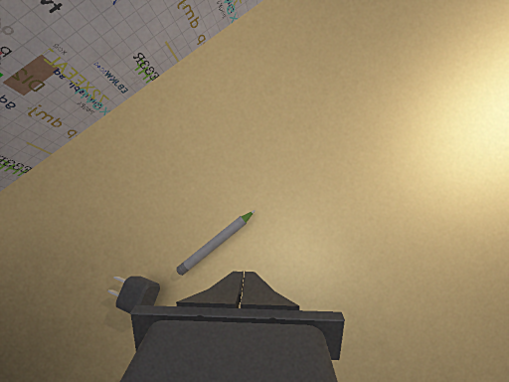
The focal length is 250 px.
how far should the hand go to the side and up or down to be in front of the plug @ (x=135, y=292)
3.8 in left and 1.7 in down should do it.
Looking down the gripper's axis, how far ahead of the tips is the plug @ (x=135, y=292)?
Around 1.3 in forward.
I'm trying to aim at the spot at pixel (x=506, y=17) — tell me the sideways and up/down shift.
Needs 9.8 in right and 7.8 in up to point at the spot at pixel (x=506, y=17).
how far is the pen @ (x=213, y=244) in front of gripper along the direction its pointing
Around 2.3 in to go.
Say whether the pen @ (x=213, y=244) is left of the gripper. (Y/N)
Y
